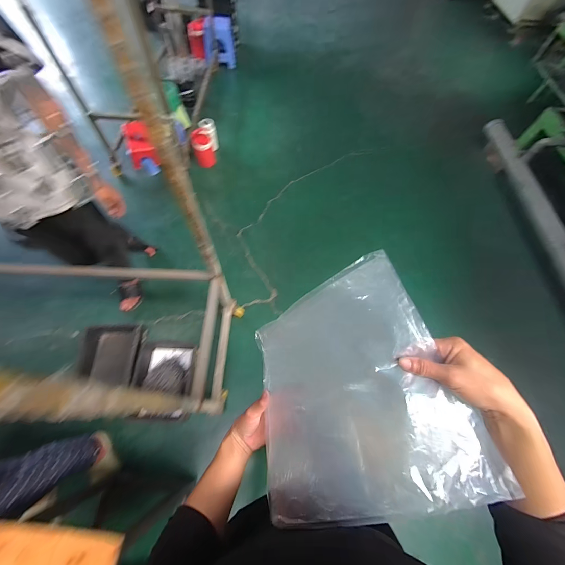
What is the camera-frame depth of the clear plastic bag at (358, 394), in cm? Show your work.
Opposite edges: (368, 253), (508, 500)
True size across the view ≈ 40.4 cm
Apparent size = √((508 − 368)² + (500 − 253)²) = 284 px
Focal length ≈ 260 px
Distance from the camera = focal length × true size / apparent size = 260 × 40.4 / 284 = 37.0 cm
